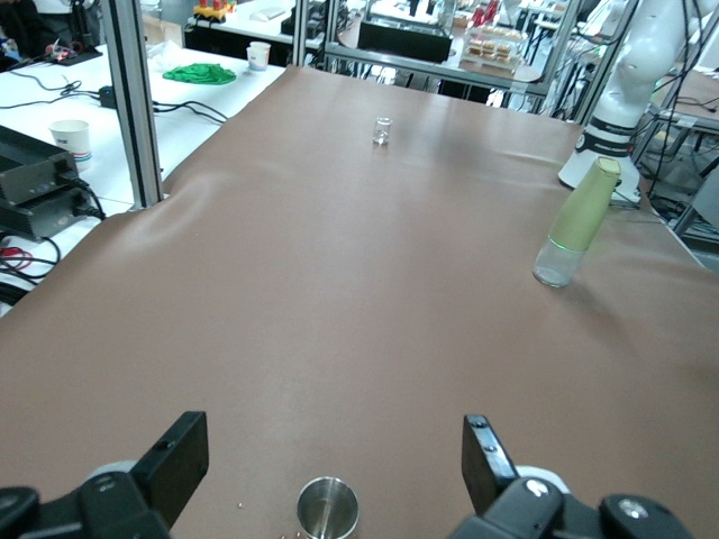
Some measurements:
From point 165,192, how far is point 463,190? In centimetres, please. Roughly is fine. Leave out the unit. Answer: 68
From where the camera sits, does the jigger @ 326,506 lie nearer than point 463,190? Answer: yes
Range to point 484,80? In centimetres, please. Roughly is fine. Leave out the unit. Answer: 223
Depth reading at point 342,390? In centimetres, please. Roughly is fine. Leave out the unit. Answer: 56
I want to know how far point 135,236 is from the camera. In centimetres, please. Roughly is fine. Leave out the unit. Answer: 72
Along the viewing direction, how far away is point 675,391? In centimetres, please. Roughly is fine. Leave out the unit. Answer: 65
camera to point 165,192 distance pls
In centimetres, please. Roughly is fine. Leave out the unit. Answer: 85
